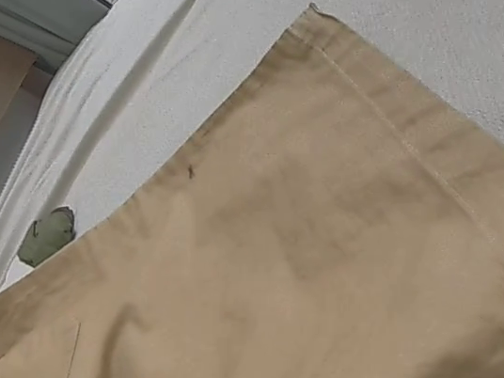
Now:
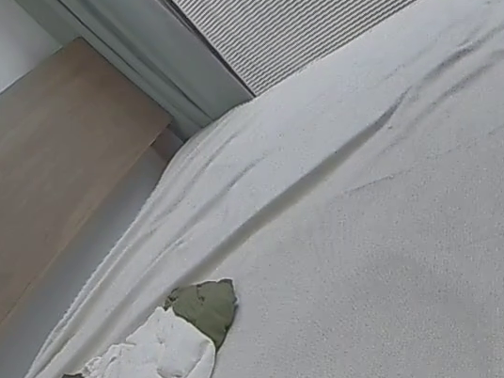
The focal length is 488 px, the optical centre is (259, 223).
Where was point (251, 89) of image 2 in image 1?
[108, 2]
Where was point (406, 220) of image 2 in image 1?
[206, 90]
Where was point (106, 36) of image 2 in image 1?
out of view
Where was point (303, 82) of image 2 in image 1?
out of view
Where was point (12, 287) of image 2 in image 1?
out of view
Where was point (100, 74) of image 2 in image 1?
out of view
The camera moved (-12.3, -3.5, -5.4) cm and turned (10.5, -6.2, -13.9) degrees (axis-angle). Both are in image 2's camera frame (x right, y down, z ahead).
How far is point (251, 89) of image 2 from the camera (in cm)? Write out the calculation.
Match in image 1: (108, 2)
Lens distortion: too large to triangulate
Estimated depth ≈ 144.6 cm
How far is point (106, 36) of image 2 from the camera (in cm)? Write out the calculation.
Match in image 1: out of view, so can't triangulate
Estimated depth ≈ 131.7 cm
